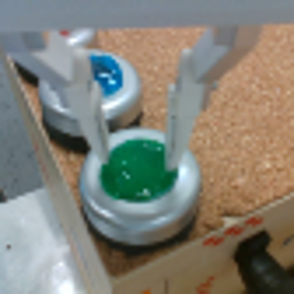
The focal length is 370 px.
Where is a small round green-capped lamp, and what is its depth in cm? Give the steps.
Position in the image: (134, 197)
Opposite edges: (82, 187), (197, 187)
Apparent span = 197 - 82 = 115 px
True span ≈ 6.1 cm
Distance from the camera = focal length * true span / apparent span = 370 * 6.1 / 115 = 19.6 cm
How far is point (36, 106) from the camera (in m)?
0.27
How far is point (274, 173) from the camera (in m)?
0.24
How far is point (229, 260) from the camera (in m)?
0.28
